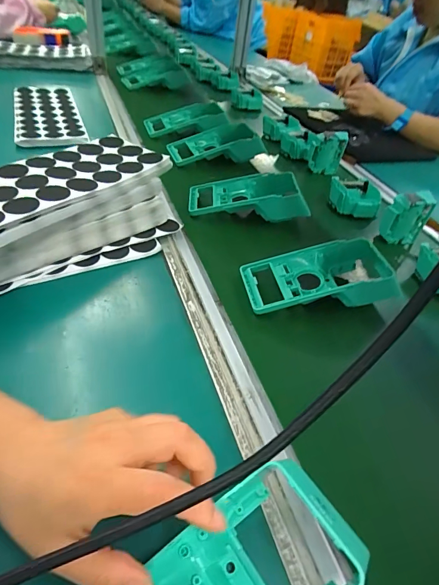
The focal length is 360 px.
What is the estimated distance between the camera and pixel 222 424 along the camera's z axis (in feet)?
1.046

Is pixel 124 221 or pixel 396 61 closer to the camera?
pixel 124 221

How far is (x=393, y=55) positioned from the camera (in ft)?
3.142

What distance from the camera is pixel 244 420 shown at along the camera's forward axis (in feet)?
1.038

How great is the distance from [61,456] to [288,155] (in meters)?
0.721

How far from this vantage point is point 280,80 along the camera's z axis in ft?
3.897

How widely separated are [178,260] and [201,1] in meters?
1.606

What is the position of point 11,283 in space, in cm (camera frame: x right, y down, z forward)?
(-22.7, -0.9, 39.2)

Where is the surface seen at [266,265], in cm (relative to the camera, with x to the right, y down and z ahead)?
(6.1, -3.5, 46.1)

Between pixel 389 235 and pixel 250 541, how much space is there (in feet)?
1.523

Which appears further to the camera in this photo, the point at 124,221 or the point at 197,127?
the point at 197,127

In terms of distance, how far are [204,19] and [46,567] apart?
2.060 m

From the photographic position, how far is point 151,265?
0.458 meters

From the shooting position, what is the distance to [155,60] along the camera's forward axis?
109.9 cm

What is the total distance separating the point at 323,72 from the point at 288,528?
277.5 centimetres

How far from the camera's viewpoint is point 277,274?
0.455 m

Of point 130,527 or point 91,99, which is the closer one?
point 130,527

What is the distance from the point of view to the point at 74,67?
100.7 centimetres

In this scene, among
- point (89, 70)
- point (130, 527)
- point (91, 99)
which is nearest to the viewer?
point (130, 527)

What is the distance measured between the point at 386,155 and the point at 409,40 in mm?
321

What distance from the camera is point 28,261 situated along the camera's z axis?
1.296ft

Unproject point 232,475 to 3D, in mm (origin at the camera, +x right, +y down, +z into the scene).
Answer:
(5, 70, 137)

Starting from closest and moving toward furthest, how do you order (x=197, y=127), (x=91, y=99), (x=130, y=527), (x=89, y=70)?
(x=130, y=527), (x=197, y=127), (x=91, y=99), (x=89, y=70)
